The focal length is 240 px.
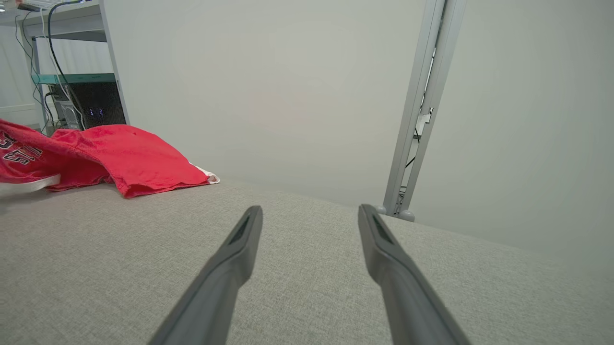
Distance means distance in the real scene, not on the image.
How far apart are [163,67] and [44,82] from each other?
98.5 centimetres

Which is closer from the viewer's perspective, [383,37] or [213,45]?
[383,37]

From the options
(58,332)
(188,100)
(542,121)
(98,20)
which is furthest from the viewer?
(98,20)

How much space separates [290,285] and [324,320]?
4.2cm

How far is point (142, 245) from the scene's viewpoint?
0.24m

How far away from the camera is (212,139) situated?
769 millimetres

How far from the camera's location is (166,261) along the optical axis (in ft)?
0.74

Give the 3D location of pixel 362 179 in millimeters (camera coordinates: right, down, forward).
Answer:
(147, -31, 628)

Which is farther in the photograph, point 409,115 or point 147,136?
point 409,115

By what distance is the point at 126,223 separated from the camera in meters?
0.28

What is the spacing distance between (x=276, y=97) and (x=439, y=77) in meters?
0.39

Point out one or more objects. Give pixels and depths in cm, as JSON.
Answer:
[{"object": "metal post", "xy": [414, 109], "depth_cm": 52.9}, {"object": "garment", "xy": [120, 157], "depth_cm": 37.8}]

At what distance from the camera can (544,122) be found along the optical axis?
1.452 ft

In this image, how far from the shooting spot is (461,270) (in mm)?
249

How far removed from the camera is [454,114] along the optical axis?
0.51 m

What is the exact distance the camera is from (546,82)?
1.379 ft

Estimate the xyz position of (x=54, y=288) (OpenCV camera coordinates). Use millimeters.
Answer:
(-212, 82, 189)

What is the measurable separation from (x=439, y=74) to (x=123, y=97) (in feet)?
3.35
